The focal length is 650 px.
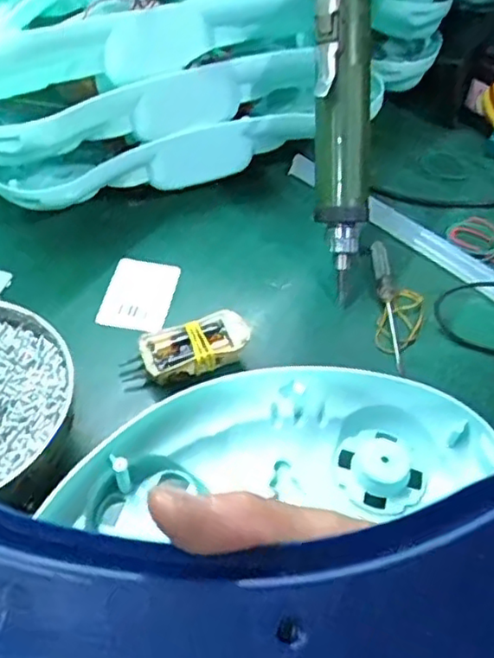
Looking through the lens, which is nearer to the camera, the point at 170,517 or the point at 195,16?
the point at 170,517

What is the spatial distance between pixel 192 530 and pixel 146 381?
0.939ft

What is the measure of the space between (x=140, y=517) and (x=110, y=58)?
314mm

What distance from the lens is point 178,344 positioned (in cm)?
46.1

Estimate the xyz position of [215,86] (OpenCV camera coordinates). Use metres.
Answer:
(-0.024, -0.183, 0.493)

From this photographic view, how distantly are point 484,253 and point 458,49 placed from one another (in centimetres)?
21.2

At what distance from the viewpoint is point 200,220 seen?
2.010 feet

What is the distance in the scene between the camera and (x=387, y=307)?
1.664 feet

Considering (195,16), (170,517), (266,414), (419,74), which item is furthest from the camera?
(419,74)

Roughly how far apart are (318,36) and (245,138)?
110 millimetres

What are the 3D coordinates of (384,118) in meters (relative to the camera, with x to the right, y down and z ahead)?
(0.137, -0.210, 0.649)

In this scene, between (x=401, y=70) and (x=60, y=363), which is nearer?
(x=60, y=363)

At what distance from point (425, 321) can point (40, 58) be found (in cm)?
33.1

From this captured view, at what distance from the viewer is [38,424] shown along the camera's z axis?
37.2cm

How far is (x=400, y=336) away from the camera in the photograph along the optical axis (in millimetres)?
493

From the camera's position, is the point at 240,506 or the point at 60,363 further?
the point at 60,363

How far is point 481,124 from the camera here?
59.6 centimetres

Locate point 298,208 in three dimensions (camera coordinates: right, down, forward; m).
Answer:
(0.047, -0.111, 0.602)

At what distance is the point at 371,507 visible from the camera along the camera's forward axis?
37.2 cm

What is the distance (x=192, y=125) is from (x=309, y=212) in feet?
0.477

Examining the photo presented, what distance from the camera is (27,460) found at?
1.172 ft

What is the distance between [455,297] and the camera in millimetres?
503

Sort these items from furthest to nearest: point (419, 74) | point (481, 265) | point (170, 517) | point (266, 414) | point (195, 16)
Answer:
point (419, 74)
point (481, 265)
point (195, 16)
point (266, 414)
point (170, 517)
